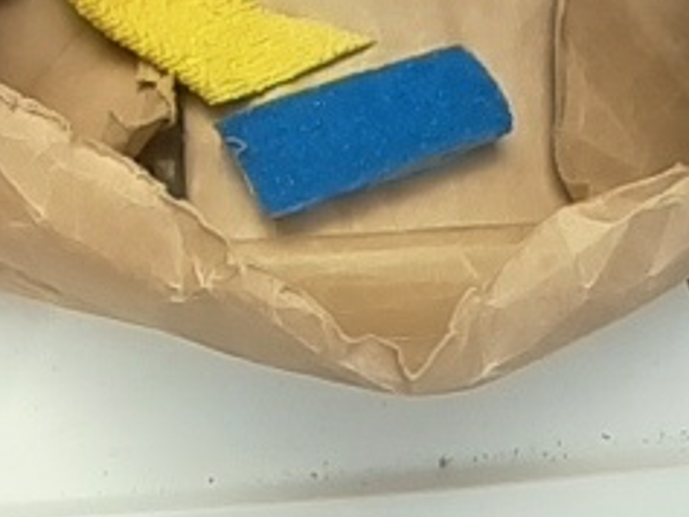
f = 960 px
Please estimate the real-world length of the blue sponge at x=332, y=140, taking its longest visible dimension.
I'd put the blue sponge at x=332, y=140 at 6.9 centimeters.
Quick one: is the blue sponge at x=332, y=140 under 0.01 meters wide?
No.
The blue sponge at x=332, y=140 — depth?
It's about 24.5 centimeters away.
